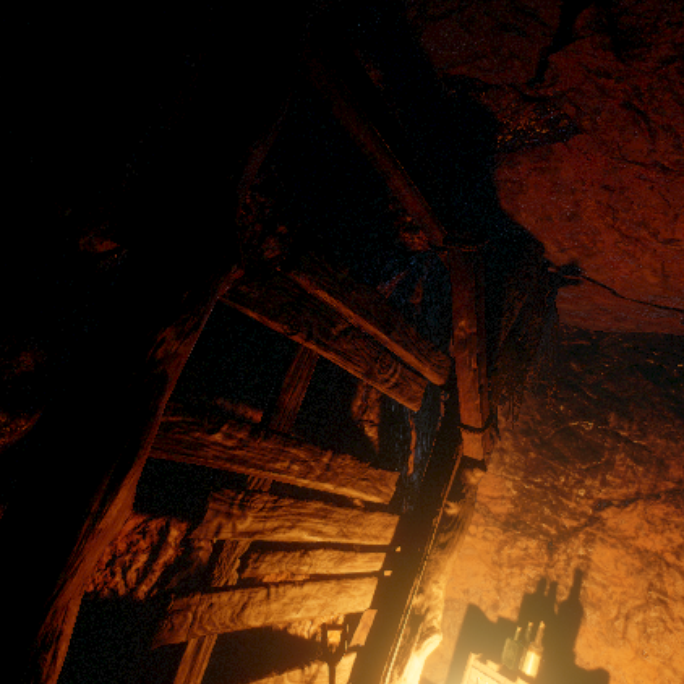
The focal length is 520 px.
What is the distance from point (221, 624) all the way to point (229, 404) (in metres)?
1.15

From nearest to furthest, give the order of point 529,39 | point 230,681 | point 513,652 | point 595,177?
point 529,39 → point 230,681 → point 595,177 → point 513,652

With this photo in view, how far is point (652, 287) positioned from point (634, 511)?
87.7 inches

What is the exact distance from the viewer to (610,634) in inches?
195

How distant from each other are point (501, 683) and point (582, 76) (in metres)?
4.67

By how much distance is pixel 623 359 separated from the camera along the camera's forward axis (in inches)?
223

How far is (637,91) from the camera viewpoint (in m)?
2.56

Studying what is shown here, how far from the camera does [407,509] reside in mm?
4435

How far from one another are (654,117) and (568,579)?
4463mm

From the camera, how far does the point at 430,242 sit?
11.4ft

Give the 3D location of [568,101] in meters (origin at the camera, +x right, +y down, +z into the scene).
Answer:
(1.20, -1.28, 2.83)

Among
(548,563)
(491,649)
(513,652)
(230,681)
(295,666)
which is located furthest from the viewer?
(548,563)

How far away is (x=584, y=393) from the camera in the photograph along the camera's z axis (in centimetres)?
580

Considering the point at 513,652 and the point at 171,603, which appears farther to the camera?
the point at 513,652

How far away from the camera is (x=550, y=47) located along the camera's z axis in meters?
2.56

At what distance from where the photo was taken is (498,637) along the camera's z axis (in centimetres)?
548

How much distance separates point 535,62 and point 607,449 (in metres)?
4.21

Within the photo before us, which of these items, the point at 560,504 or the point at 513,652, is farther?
the point at 560,504

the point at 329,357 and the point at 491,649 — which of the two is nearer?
the point at 329,357

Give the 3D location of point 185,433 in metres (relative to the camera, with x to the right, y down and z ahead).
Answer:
(-0.66, 0.38, 2.13)

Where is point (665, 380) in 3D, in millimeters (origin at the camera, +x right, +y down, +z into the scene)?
(3257, 390, 5405)

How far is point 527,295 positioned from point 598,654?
346 centimetres

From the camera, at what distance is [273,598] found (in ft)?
9.42
